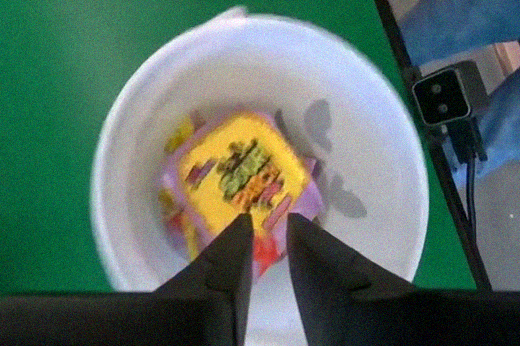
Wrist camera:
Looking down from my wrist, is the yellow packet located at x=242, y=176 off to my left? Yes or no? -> Yes.
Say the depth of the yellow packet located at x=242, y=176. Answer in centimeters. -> 17.6
